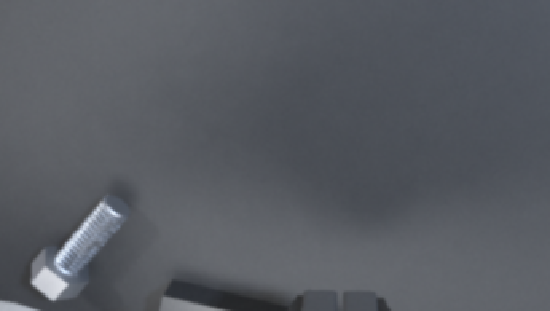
Please compute the straight-line distance between the bolt @ (70,260) and pixel (318,198). No need to be exact.
=> 65 mm
At what distance from the camera does the bolt @ (70,260) appear? No need to be exact.
=> 171 mm
What's the distance from my viewpoint to pixel (228,27)? No need to be exact.
=> 159 mm
distance from camera to pixel (267,184)? No need to be exact.
=> 169 mm
How far off is pixel (190,51) from whoever took this picture? No need to be exact.
=> 162 mm
What's the depth of pixel (318,198) in this frame? No need to be exact.
=> 169 mm
How much distance separates the camera from pixel (198,271)? No need to be exact.
=> 179 mm
